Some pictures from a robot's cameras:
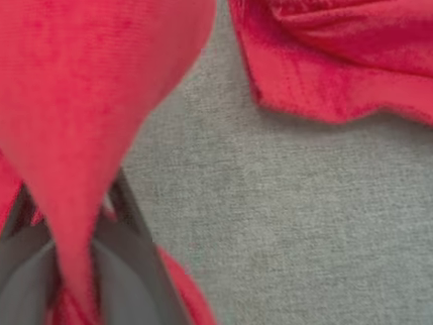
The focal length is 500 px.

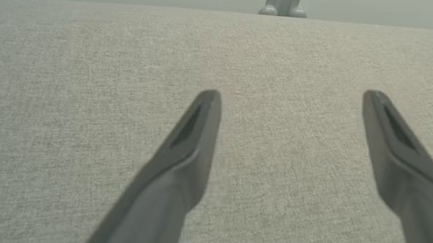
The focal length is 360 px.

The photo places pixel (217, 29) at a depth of 34.9 cm.
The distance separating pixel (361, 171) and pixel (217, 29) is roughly 19.8 cm.
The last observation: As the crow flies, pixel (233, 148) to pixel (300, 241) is 7.0 cm.
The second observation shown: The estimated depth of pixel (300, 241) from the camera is 19.2 cm.
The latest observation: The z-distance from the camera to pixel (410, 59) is 35.8 cm.
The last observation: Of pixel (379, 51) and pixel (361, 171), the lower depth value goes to pixel (361, 171).
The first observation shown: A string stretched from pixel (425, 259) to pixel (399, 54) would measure 7.3 cm.
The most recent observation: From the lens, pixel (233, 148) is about 23.1 cm away.
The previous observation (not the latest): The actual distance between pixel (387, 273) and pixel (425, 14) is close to 9.0 cm.
